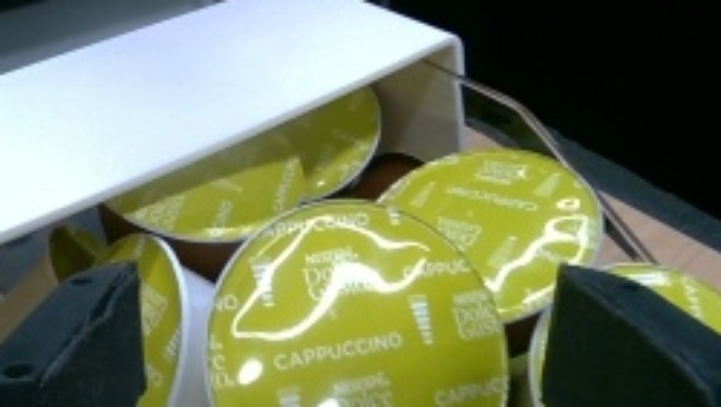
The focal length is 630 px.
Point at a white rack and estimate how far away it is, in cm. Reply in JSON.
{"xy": [1, 157], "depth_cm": 12.8}
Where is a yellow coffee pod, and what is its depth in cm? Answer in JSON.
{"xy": [356, 359], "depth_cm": 10.1}
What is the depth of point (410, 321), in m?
0.105
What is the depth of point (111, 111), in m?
0.139
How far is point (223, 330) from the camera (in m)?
0.099
